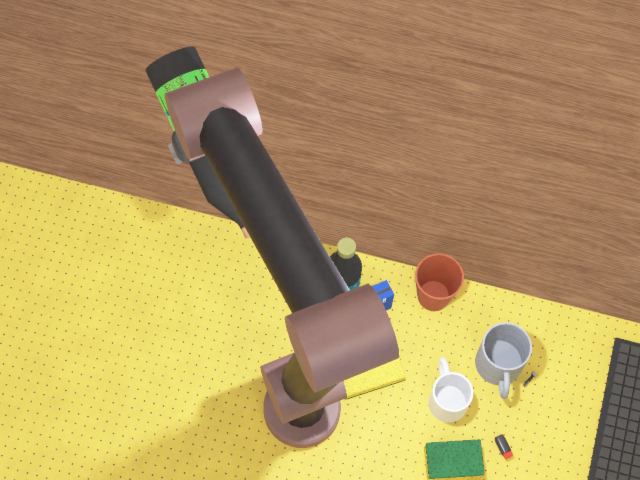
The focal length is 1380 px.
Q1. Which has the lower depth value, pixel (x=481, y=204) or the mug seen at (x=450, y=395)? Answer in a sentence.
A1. That would be the mug seen at (x=450, y=395).

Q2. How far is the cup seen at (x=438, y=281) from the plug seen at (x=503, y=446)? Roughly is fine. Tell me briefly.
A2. About 0.3 meters, straight-line.

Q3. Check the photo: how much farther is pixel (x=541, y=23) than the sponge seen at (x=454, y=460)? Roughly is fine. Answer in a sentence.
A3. Pixel (x=541, y=23) sits 1.3 meters further back.

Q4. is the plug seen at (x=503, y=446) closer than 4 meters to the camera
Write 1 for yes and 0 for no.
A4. 1

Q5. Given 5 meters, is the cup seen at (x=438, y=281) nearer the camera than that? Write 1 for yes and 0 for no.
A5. 1

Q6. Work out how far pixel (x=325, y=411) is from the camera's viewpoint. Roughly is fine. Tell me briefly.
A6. Close to 2.3 meters.

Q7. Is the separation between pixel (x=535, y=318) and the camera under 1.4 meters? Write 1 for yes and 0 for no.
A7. 0

